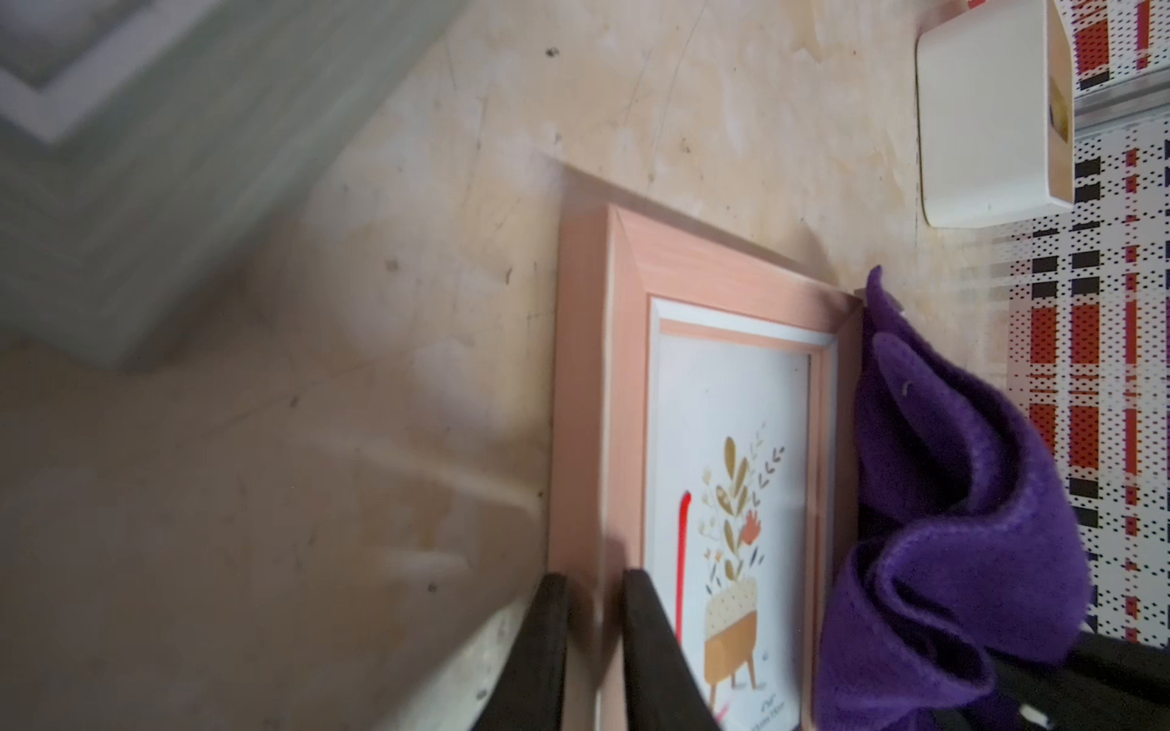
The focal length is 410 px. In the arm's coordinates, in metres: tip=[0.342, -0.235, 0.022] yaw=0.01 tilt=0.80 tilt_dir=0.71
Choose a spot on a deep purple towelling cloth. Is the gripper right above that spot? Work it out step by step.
Deep purple towelling cloth: at (969, 580)
Going straight down, the gripper lands at: (587, 592)
Error right in the image ≈ 0.111 m
Error up in the image ≈ -0.012 m, after correcting for the viewing angle (in raw pixels, the point is above the landing spot)
Image right, in the arm's axes = (cos(yaw), sin(yaw)) = (cos(0.01), sin(0.01)) = (1.000, 0.010)
Image up, in the arm's axes = (-sin(yaw), cos(yaw)) = (-0.010, 1.000)
Move = error right × image right + error up × image up = 0.111 × (1.000, 0.010) + (-0.012) × (-0.010, 1.000) = (0.111, -0.011) m
Goal = tip + move = (0.342, -0.235) + (0.111, -0.011) = (0.453, -0.246) m
Distance to move = √(0.111² + (-0.011)²) = 0.112 m
Lined up (within 0.02 m)? 0.112 ≥ 0.02, so no
